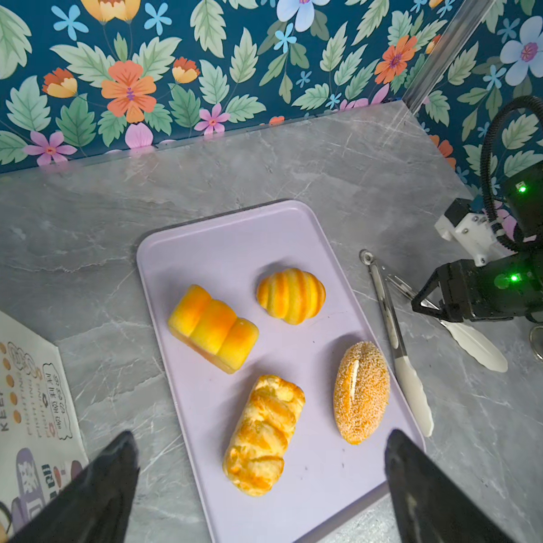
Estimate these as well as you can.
The overall length of the blocky loaf @ (213, 329) works out to 3.5 inches.
The direct distance between the seeded roll @ (361, 392) and the braided roll @ (264, 435) works out to 4.8 inches.
The seeded roll @ (361, 392) measures 2.5 inches across.
The real width of the blocky loaf @ (213, 329) is roughly 2.2 inches.
From the ridged bun @ (291, 295) to the blocky loaf @ (213, 329) it is 4.5 inches.
When the braided roll @ (264, 435) and the ridged bun @ (291, 295) are compared by camera distance, the farther is the ridged bun.
